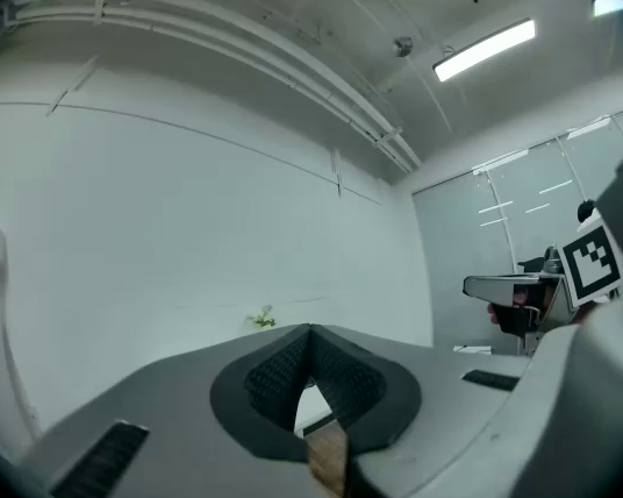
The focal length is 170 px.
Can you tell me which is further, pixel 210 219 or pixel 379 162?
pixel 379 162

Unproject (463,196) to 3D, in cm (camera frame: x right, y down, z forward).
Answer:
(210.0, -69.1, 190.5)

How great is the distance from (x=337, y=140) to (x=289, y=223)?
1580mm

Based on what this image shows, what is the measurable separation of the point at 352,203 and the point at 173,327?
193.6cm

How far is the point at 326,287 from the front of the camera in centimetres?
143.7

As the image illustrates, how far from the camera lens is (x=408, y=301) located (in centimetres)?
230.2

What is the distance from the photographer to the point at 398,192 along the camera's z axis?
2.692m

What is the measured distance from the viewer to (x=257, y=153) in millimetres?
1289

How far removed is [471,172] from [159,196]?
336.2cm

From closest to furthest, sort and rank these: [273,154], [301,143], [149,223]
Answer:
[149,223] < [273,154] < [301,143]

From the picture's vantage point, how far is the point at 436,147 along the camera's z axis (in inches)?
85.79

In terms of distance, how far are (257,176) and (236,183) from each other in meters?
0.189

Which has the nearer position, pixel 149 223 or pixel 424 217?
pixel 149 223

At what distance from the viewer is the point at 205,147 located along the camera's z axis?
1.022 m

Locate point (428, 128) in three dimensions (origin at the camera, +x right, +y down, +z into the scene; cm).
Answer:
(201.5, -202.4, 226.6)

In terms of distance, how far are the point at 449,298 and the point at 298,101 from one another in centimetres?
325.0

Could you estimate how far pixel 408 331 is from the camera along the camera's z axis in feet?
7.104

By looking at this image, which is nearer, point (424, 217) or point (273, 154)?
point (273, 154)

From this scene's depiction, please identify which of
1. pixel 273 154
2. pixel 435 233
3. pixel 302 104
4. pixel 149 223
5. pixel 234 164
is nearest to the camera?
pixel 149 223

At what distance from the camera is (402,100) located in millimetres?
2118

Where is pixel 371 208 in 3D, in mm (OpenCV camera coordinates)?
(780, -515, 2169)

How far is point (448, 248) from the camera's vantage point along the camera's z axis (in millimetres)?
2046

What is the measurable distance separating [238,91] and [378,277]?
249.9 cm
